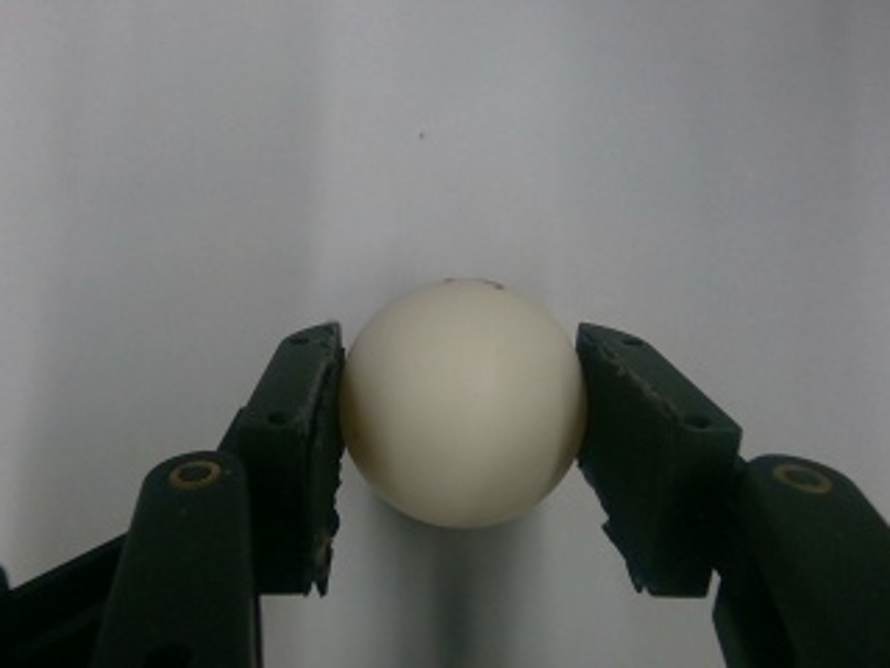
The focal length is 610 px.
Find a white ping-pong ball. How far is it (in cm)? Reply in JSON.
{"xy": [460, 379], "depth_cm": 7.3}
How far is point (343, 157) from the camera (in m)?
0.137
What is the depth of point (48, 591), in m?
0.060
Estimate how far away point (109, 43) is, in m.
0.144
